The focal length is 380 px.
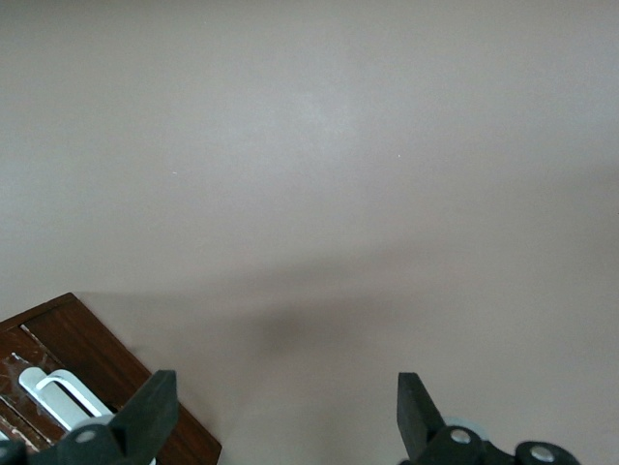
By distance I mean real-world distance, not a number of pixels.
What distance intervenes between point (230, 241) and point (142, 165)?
0.17 metres

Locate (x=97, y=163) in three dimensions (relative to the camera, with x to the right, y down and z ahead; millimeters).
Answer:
(-319, -111, 553)

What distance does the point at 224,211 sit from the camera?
1.863 feet

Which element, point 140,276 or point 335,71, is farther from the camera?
point 140,276

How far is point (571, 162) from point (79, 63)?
2.405ft

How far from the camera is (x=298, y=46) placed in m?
0.53

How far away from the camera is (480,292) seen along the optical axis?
596 mm

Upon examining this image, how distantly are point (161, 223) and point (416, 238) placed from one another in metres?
0.39

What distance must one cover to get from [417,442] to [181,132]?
532 millimetres

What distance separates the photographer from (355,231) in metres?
0.57

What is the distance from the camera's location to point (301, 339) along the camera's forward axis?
60.6 cm

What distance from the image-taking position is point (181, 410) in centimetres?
61.3

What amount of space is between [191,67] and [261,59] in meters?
0.10

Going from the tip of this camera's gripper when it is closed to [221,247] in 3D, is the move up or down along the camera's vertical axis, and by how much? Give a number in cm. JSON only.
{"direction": "up", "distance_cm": 3.8}

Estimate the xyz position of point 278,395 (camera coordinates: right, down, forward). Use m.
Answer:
(-0.057, 0.263, 0.624)

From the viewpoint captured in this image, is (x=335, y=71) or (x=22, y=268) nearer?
(x=335, y=71)

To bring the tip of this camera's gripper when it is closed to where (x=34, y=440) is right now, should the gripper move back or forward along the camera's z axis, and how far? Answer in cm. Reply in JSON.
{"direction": "forward", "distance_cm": 23.1}

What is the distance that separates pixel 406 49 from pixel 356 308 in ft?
1.28

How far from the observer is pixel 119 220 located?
56.8cm

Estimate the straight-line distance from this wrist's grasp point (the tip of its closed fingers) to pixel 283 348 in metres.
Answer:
0.46

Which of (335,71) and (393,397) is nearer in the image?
(335,71)

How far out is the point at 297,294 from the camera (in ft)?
1.94

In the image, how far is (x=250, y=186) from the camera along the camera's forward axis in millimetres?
562

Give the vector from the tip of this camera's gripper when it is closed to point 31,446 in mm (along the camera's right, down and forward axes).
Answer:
(-279, 162, 224)

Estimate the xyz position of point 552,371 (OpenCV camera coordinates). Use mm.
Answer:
(401, 222, 622)
